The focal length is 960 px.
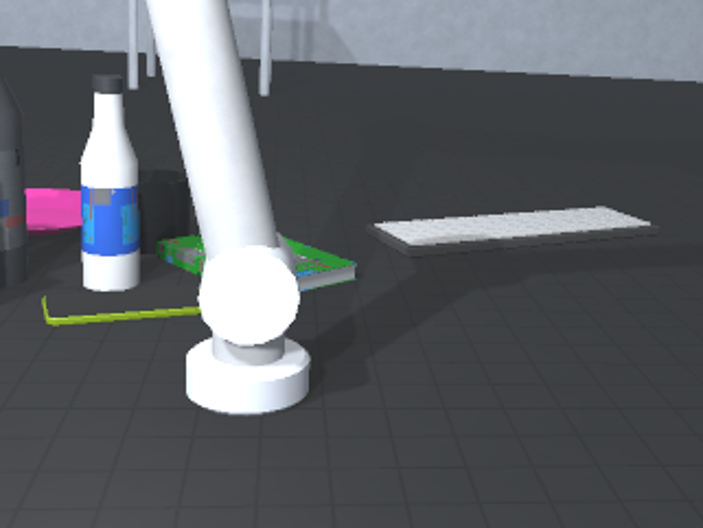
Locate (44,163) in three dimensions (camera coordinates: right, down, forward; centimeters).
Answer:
(-54.1, -18.0, 174.5)

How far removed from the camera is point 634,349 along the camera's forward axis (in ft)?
3.18

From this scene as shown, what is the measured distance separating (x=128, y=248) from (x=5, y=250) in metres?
0.13

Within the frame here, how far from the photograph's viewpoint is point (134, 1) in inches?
109.93

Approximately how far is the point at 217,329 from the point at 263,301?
0.140 ft

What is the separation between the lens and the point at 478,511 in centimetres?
66.3

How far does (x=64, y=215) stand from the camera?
137.6 cm

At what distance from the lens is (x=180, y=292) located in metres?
1.06

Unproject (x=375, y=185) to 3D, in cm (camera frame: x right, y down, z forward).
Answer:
(4.3, -13.9, 169.9)

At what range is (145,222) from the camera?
1.21m

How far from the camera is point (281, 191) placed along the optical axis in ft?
5.28

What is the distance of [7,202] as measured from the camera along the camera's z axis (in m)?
1.06

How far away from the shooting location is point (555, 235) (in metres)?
1.35

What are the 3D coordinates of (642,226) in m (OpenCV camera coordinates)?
(0.440, -0.056, 1.427)
